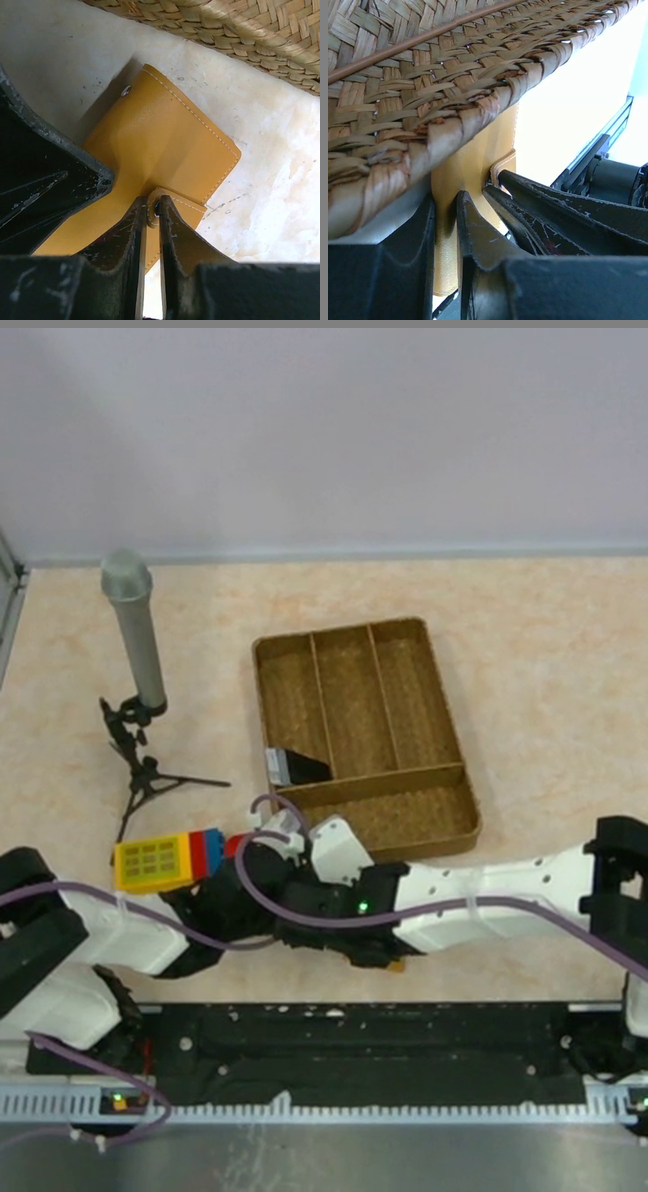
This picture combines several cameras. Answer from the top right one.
| the tan-orange card holder at (472, 166) depth along approach from the fingertips | 1 cm. |
| required lateral move for the tan-orange card holder at (472, 166) | Right. |
